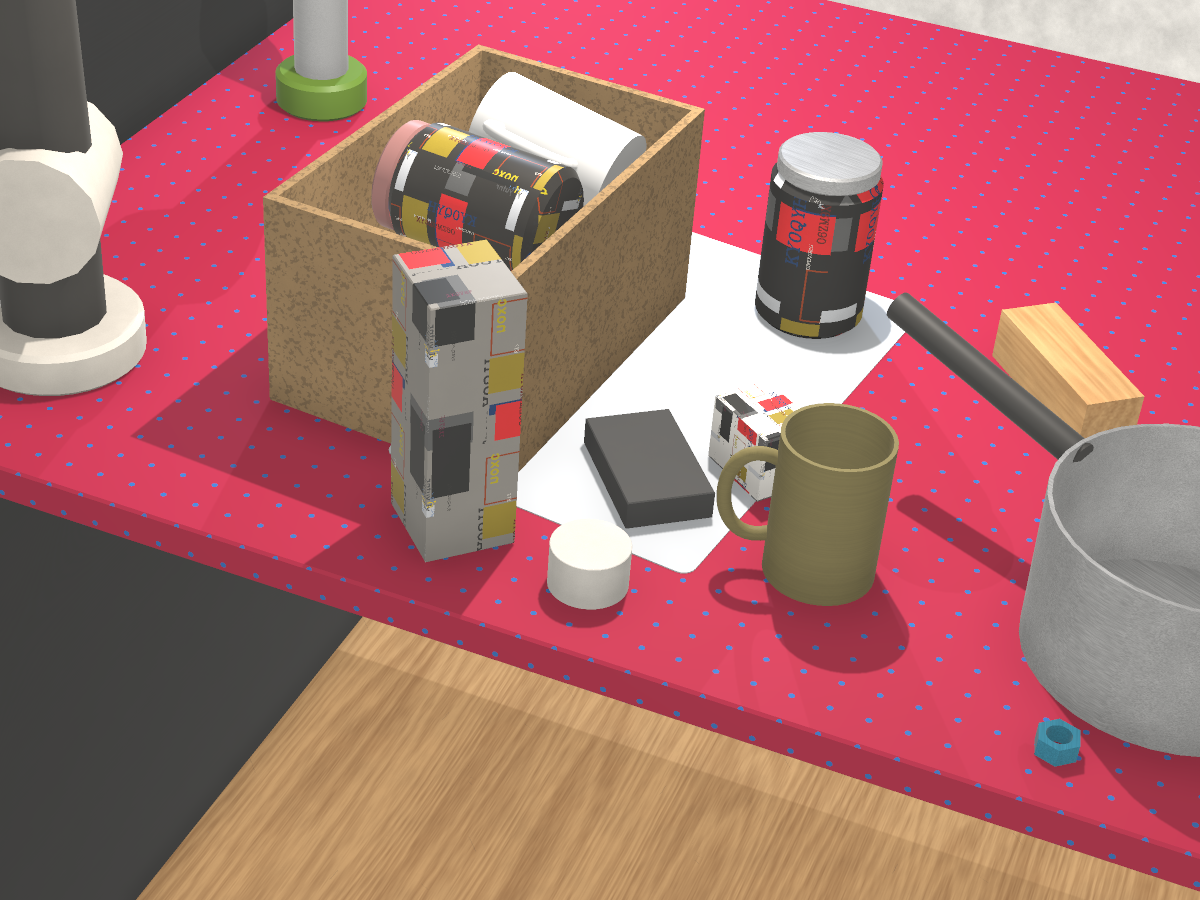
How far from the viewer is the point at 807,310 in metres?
1.626

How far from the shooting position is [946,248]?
5.844ft

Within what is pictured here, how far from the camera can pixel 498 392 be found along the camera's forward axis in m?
1.330

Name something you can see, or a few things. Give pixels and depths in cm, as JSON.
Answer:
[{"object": "mug", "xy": [821, 502], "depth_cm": 133.1}]

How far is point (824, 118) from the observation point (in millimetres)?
1969

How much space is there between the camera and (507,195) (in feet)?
4.740

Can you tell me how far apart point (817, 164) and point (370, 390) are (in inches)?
15.26

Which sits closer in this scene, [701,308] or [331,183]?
[331,183]

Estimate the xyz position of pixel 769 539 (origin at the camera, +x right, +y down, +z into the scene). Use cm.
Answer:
(11.3, 6.0, 138.4)

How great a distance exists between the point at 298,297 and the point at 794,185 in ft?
1.283

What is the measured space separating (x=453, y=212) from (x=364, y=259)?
0.081m

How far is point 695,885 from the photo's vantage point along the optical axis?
7.768 feet

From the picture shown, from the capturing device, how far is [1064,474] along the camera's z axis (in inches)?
53.13

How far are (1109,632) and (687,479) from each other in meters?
0.324

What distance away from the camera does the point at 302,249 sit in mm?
1439

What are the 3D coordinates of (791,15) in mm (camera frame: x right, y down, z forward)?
(200, -454, 2158)

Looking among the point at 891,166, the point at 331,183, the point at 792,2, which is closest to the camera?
the point at 331,183

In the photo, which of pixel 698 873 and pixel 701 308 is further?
pixel 698 873
